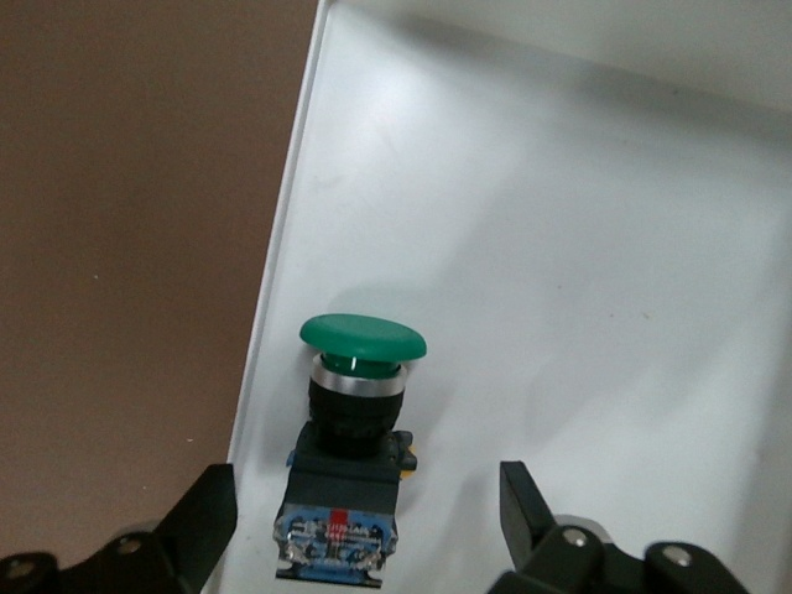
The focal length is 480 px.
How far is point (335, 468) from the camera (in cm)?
13.7
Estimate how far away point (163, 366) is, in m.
0.245
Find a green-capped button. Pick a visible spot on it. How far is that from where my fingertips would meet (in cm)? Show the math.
Where the fingertips would meet: at (367, 473), depth ≈ 16.4 cm
Green-capped button: at (359, 345), depth ≈ 13.4 cm
Ahead = object depth − fingertip depth = 13.4 − 16.4 = -3.0 cm
Right of the fingertips ≈ 0.0 cm
Down from the fingertips ≈ -4.7 cm
Distance = √(ahead² + right² + down²) = √((-3.0)² + 0.0² + (-4.7)²) = 5.6 cm
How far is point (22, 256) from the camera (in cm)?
23.4
